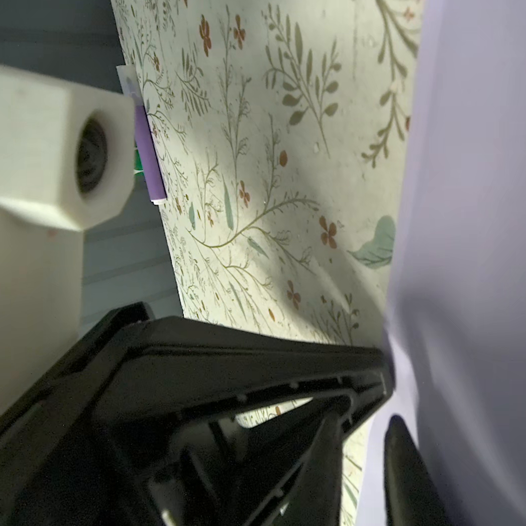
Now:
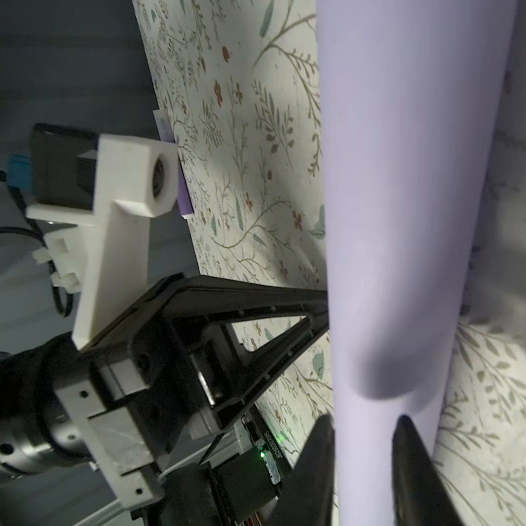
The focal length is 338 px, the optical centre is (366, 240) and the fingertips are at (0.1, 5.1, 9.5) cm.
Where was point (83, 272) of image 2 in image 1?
out of view
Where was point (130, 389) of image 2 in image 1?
out of view
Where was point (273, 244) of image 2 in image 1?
[279, 257]
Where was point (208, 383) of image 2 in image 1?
[178, 519]
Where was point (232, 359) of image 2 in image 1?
[218, 452]
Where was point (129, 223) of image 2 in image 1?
[34, 237]
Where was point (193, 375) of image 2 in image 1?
[153, 517]
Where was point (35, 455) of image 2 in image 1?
out of view
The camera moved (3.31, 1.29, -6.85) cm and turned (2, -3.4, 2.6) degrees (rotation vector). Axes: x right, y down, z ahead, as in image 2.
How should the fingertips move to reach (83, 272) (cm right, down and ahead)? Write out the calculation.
Match in image 1: out of view, so can't triangulate
Depth by eye ~ 15.1 cm
Right of the camera = (x - centre x) * depth / focal length = (83 - 366) * 15.1 / 338 = -12.6 cm
Down from the camera = (y - centre y) * depth / focal length = (272 - 240) * 15.1 / 338 = 1.4 cm
Offset = (right, down, depth) - fingertips = (-12.6, 1.4, 15.1) - (0.1, 5.1, 9.5) = (-12.7, -3.7, 5.6) cm
Is that point where the fingertips would close? no
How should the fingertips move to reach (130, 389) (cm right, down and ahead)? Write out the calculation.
Match in image 1: out of view, so can't triangulate
Depth by eye ~ 12.5 cm
Right of the camera ~ -8.7 cm
Down from the camera ~ 5.1 cm
Offset = (right, down, depth) - fingertips = (-8.7, 5.1, 12.5) - (0.1, 5.1, 9.5) = (-8.8, 0.0, 3.0) cm
Is that point where the fingertips would close? no
